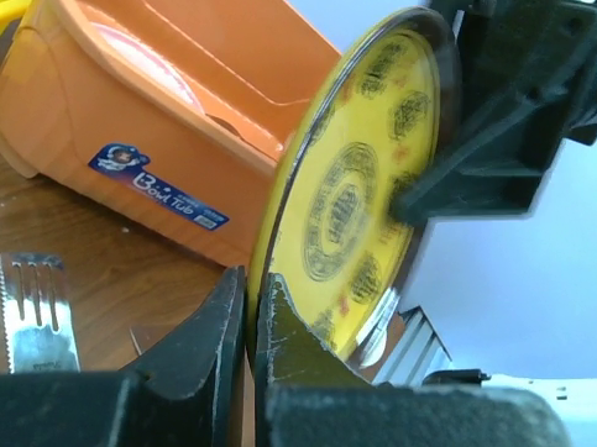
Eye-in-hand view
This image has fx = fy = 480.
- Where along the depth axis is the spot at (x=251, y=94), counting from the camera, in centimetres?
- 60.9 cm.
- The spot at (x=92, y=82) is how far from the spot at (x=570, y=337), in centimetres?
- 69.7 cm.
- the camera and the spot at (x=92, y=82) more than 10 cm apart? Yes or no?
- Yes.
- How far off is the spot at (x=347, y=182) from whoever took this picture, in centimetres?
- 17.6 cm.
